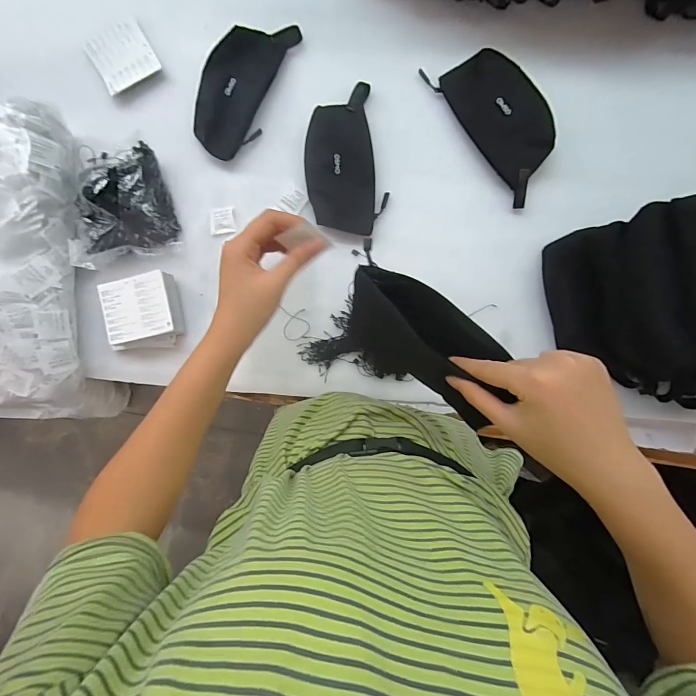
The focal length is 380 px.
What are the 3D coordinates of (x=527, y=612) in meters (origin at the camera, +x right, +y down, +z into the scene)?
(0.101, 0.149, 0.214)

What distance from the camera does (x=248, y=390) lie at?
1.846 ft

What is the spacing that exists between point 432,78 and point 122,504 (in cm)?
65.9

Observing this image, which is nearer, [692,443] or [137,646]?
[137,646]

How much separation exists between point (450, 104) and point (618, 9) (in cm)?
27.1

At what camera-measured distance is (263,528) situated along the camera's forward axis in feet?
0.807

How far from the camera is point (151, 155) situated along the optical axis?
0.571 metres

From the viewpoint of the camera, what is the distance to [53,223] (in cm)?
55.0

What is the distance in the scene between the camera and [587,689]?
188 millimetres

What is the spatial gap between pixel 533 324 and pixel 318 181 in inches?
14.51

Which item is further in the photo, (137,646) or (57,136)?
(57,136)

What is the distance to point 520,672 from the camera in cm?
18.9

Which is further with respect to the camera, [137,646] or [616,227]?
[616,227]

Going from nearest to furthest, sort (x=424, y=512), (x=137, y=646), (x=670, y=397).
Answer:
(x=137, y=646)
(x=424, y=512)
(x=670, y=397)

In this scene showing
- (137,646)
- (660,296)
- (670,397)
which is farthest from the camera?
(670,397)

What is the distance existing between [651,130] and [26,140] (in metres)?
0.877

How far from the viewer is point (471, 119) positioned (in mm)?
543

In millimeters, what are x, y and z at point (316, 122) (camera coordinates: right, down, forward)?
(-45, -321, 540)

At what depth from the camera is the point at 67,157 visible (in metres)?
0.581

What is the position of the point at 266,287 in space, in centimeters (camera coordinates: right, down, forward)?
(-7.1, -5.2, 32.9)

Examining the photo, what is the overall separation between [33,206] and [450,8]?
66.2 cm

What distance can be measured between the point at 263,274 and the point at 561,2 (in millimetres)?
619

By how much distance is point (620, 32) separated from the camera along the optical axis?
0.542m
